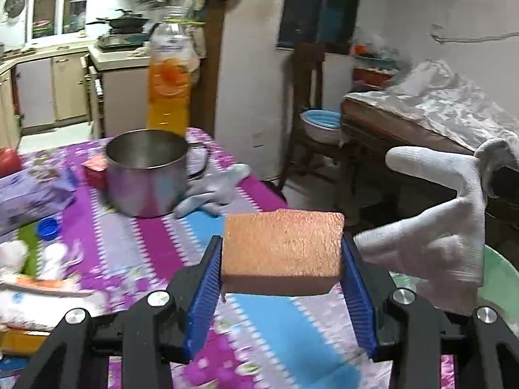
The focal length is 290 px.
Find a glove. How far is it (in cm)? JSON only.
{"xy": [214, 190], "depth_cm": 42.3}
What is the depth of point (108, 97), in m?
1.303
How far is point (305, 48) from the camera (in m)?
1.609
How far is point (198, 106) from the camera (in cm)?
151.4
